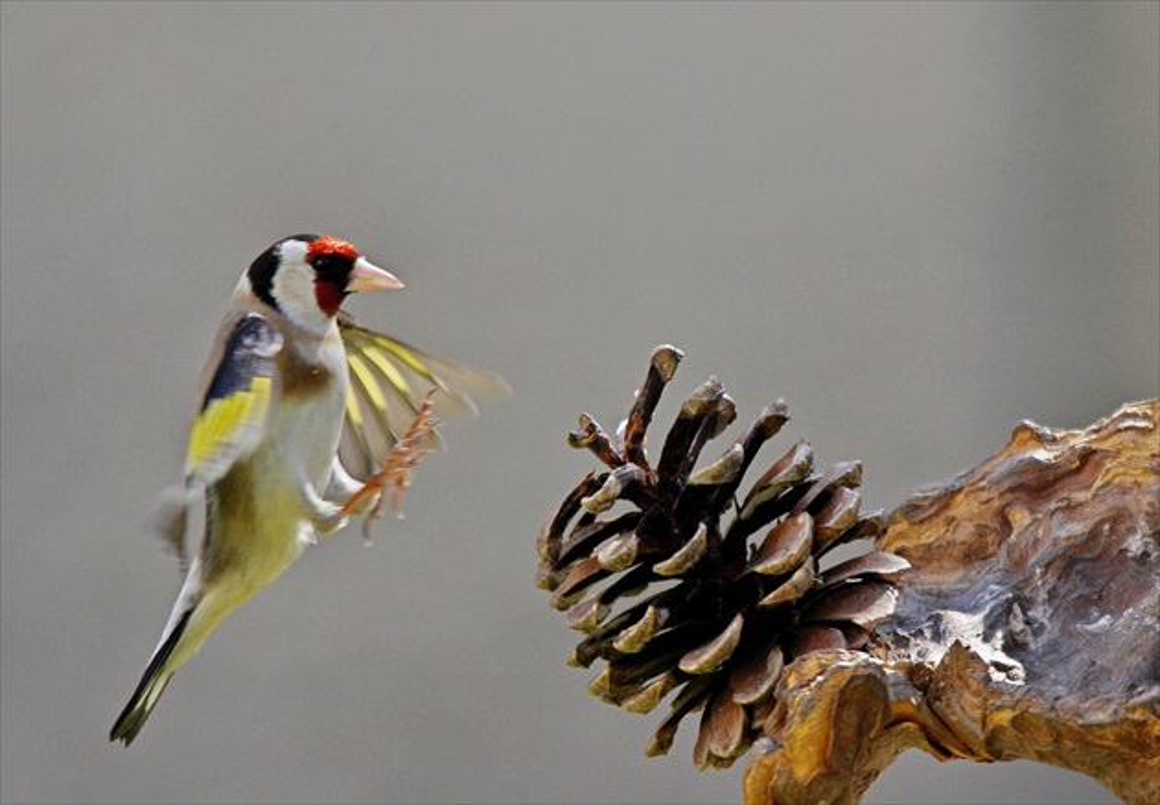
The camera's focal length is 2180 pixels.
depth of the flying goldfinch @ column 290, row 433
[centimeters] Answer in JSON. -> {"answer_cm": 49.6}
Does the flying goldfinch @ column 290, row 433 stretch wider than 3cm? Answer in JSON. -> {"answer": true}
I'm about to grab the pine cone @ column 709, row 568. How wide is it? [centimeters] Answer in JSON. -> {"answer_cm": 6.9}
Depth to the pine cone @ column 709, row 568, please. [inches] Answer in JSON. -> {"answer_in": 19.2}
